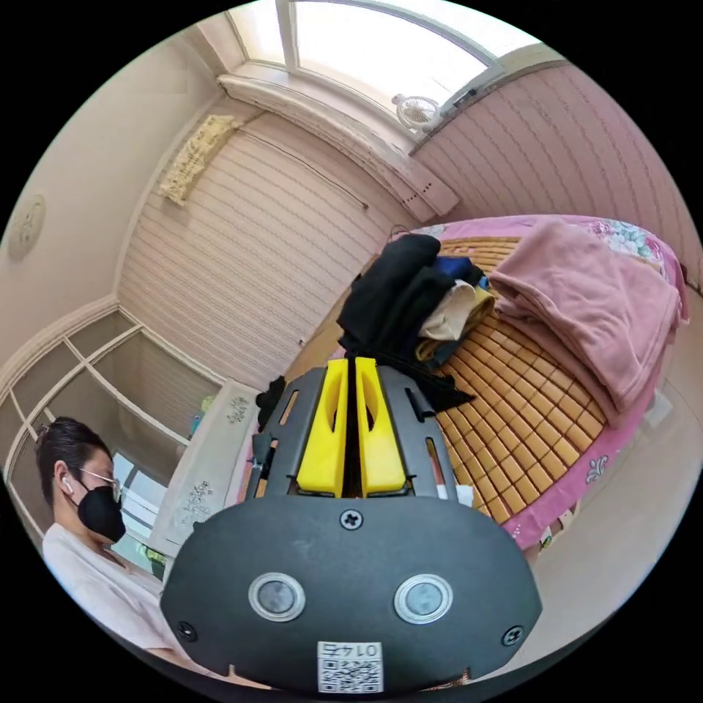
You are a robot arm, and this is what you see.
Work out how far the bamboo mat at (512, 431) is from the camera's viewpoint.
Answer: ~0.8 ft
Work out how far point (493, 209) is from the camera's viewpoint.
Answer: ~3.2 ft
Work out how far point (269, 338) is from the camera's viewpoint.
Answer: ~6.5 ft
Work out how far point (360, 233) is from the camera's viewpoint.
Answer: ~5.4 ft
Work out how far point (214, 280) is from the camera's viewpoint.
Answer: ~5.4 ft
